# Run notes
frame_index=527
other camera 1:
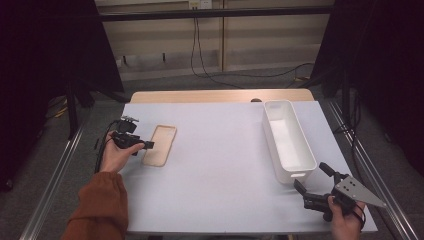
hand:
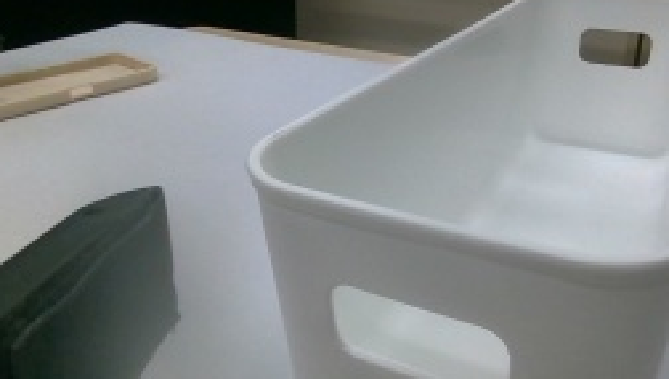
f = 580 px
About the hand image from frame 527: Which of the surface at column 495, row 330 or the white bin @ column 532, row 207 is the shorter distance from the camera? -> The surface at column 495, row 330
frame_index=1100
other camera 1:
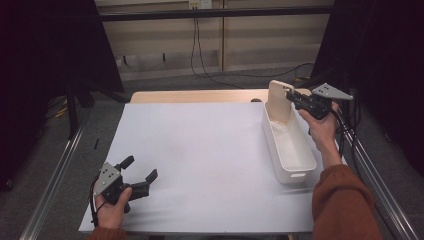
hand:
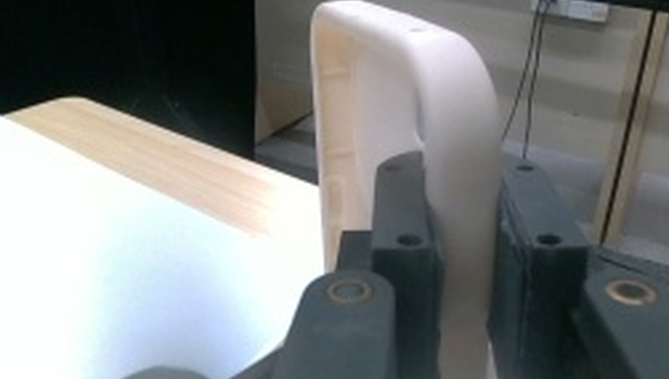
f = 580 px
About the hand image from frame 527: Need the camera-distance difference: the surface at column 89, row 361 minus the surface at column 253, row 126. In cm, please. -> -34.4 centimeters
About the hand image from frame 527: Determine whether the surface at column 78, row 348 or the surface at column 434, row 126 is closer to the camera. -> The surface at column 78, row 348
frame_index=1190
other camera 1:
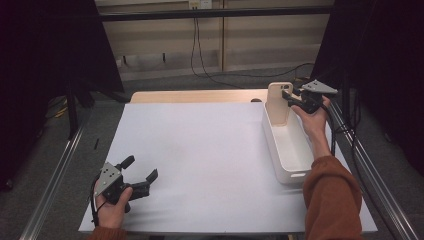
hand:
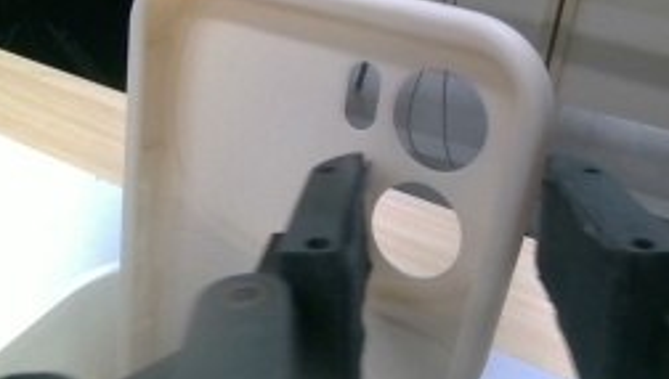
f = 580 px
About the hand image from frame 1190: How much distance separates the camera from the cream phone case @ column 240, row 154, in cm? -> 12.0 centimeters
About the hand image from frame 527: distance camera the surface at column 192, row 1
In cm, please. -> 169.8 centimeters
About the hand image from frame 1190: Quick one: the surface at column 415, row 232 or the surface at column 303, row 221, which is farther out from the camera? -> The surface at column 415, row 232
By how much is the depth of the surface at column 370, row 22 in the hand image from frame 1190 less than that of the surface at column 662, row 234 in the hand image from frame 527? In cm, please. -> 16.3 centimeters
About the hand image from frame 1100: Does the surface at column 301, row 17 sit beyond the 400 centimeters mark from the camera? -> No
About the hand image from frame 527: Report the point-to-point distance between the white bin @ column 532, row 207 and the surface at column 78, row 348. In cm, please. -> 26.0 centimeters
